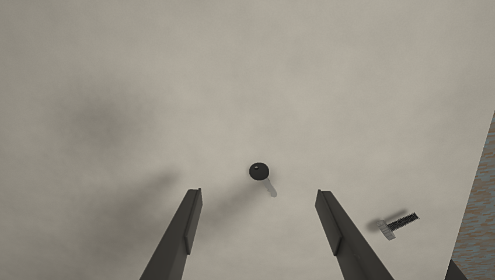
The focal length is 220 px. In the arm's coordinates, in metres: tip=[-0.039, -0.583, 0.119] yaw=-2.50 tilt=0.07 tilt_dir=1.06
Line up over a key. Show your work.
Key: at (262, 176)
Spot straight below the gripper: (260, 150)
Gap right in the picture ≈ 0.004 m
Gap up in the picture ≈ -0.027 m
Picture right, in the arm's axes = (cos(yaw), sin(yaw)) = (cos(-2.50), sin(-2.50)) = (-0.801, -0.598)
Picture up, in the arm's axes = (-sin(yaw), cos(yaw)) = (0.598, -0.801)
Move = gap right × picture right + gap up × picture up = 0.004 × (-0.801, -0.598) + (-0.027) × (0.598, -0.801) = (-0.019, 0.019) m
Target = tip + move = (-0.039, -0.583) + (-0.019, 0.019) = (-0.058, -0.564) m
Length of the move = √((-0.019)² + 0.019²) = 0.027 m
Already lined up (within 0.02 m)? 0.027 ≥ 0.02, so no
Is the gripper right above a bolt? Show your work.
Bolt: at (395, 225)
Spot straight below the gripper: (260, 150)
Gap right in the picture ≈ 0.138 m
Gap up in the picture ≈ -0.072 m
Picture right, in the arm's axes = (cos(yaw), sin(yaw)) = (cos(-2.50), sin(-2.50)) = (-0.801, -0.598)
Picture up, in the arm's axes = (-sin(yaw), cos(yaw)) = (0.598, -0.801)
Move = gap right × picture right + gap up × picture up = 0.138 × (-0.801, -0.598) + (-0.072) × (0.598, -0.801) = (-0.154, -0.025) m
Target = tip + move = (-0.039, -0.583) + (-0.154, -0.025) = (-0.193, -0.608) m
Length of the move = √((-0.154)² + (-0.025)²) = 0.156 m
Lined up (within 0.02 m)? 0.156 ≥ 0.02, so no
